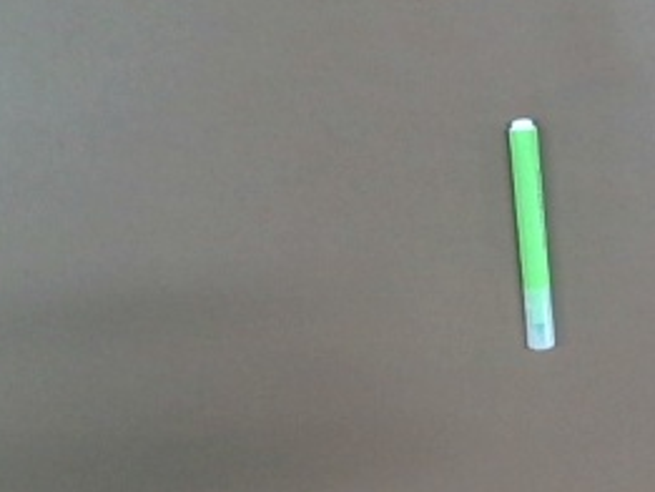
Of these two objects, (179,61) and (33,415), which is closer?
(179,61)

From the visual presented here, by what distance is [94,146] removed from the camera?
58.8 centimetres

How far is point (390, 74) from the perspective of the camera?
554 mm

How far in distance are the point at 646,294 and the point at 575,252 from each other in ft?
0.159

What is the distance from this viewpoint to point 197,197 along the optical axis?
582 mm

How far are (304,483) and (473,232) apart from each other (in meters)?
0.184

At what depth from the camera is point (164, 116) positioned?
578 mm

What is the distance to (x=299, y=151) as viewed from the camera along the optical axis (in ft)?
1.865

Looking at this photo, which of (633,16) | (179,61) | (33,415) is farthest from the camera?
(33,415)

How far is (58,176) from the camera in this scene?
0.593 m

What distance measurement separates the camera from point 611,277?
1.802ft

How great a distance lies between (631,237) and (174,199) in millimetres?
265

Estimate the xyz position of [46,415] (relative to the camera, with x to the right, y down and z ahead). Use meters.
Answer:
(-0.166, 0.102, 0.616)

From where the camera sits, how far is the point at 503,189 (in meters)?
0.553

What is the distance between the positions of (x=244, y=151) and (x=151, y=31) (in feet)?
0.277

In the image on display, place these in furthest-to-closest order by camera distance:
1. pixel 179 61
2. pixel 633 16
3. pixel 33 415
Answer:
pixel 33 415 > pixel 179 61 > pixel 633 16

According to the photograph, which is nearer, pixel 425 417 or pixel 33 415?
pixel 425 417

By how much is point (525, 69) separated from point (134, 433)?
0.318 meters

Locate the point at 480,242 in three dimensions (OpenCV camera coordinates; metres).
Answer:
(0.089, -0.002, 0.559)

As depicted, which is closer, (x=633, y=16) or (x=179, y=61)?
(x=633, y=16)

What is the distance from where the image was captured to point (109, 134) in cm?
58.5

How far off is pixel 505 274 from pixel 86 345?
0.252 meters

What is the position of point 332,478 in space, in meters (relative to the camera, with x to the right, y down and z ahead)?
(0.004, 0.141, 0.593)
